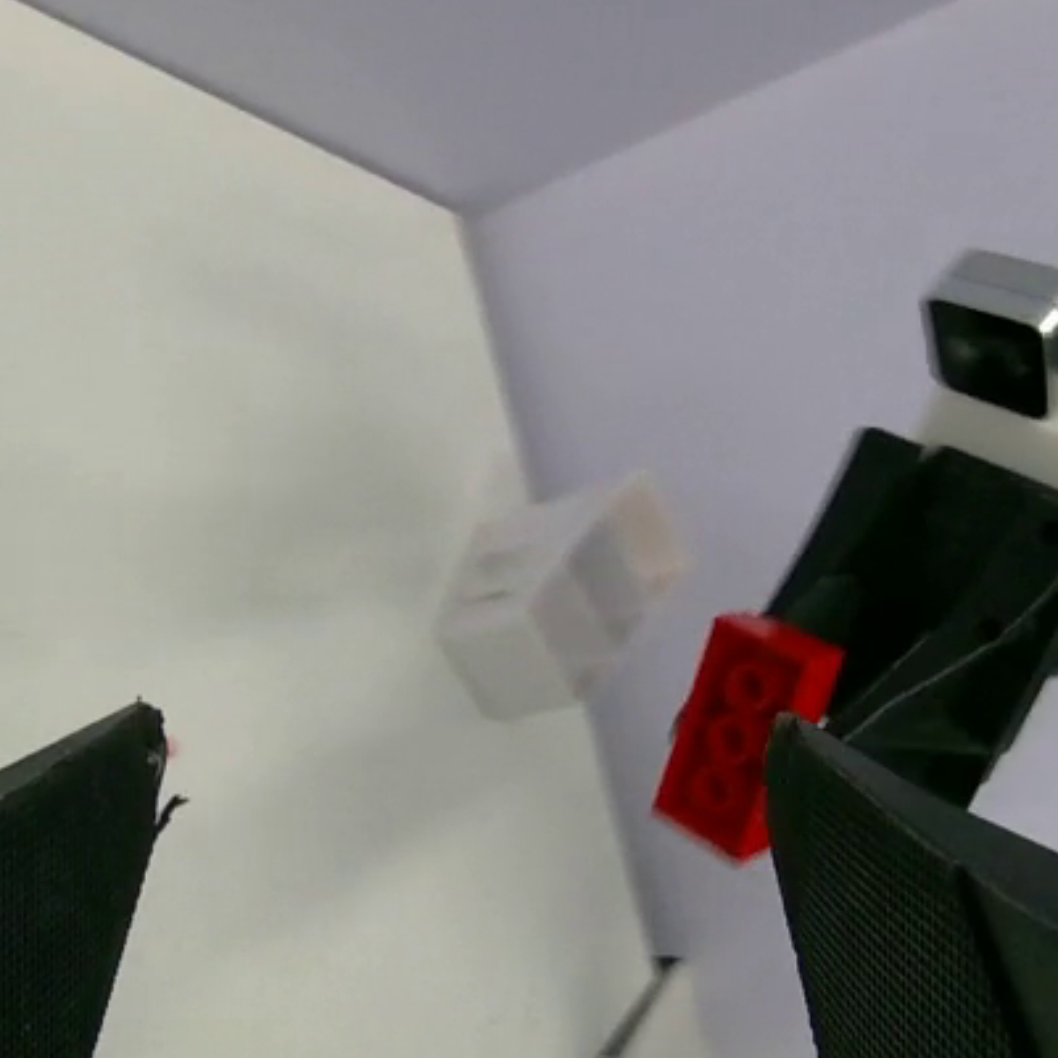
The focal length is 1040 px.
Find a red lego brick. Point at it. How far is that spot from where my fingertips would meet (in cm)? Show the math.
Where the fingertips would meet: pixel (459, 726), depth ≈ 14.9 cm
Red lego brick: pixel (763, 668), depth ≈ 28.3 cm
Forward = object depth − fingertip depth = 28.3 − 14.9 = 13.4 cm
Right of the fingertips ≈ 7.8 cm
Down from the fingertips ≈ 0.0 cm
Straight-line distance = √(forward² + right² + down²) = √(13.4² + 7.8² + 0.0²) = 15.5 cm
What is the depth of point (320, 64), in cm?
62.4
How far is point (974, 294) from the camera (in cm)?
30.0
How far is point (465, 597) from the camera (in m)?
0.724
